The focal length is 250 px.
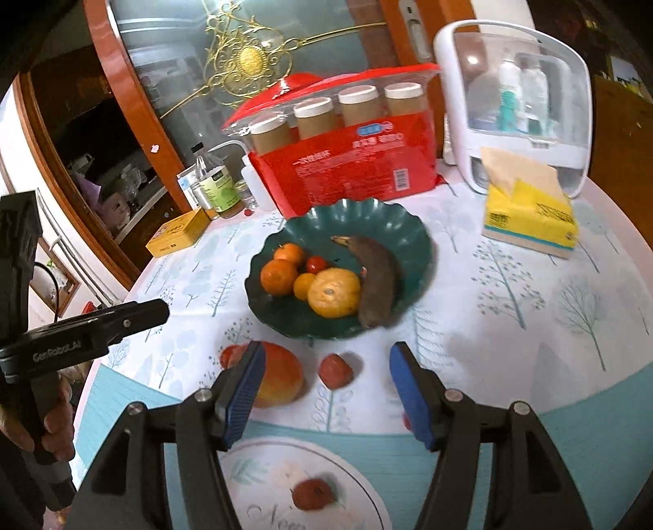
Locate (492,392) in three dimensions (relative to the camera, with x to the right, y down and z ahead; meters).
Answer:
(0.144, 0.098, 0.167)

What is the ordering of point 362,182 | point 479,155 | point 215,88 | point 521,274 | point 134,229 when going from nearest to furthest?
point 521,274
point 479,155
point 362,182
point 215,88
point 134,229

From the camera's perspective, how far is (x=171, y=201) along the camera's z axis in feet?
4.658

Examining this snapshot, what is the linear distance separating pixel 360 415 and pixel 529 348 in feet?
0.573

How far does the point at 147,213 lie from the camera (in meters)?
1.219

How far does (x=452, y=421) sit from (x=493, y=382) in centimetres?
16.0

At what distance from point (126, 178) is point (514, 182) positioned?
6.075ft

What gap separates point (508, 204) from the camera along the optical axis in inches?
9.31

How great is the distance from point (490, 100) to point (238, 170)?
1.878 ft

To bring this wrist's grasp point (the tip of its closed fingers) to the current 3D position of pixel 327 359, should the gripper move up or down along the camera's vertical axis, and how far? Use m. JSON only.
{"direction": "down", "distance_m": 0.034}

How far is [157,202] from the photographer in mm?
1298

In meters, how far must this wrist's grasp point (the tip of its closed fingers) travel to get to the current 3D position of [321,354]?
0.128

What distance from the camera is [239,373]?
0.090m

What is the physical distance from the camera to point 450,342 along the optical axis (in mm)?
214

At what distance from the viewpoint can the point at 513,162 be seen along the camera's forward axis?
0.771ft

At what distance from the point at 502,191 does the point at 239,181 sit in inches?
21.26

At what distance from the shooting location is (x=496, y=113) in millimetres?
297

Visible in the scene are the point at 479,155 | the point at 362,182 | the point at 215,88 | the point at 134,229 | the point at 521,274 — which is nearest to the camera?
the point at 521,274

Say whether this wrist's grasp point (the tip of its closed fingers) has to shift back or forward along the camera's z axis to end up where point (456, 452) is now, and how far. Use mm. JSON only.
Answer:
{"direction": "back", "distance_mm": 79}

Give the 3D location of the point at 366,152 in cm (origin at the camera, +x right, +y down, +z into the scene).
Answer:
(5.6, -18.6, 32.6)

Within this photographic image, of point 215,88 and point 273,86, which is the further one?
point 215,88

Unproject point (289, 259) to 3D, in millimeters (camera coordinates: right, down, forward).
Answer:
(-50, -27, 326)

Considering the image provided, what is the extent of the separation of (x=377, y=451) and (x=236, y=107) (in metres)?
0.684

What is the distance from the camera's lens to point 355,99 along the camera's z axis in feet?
0.888

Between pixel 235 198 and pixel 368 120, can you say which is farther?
pixel 235 198

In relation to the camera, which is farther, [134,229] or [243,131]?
[134,229]

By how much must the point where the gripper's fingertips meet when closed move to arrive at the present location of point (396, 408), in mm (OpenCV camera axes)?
(59, 75, 62)
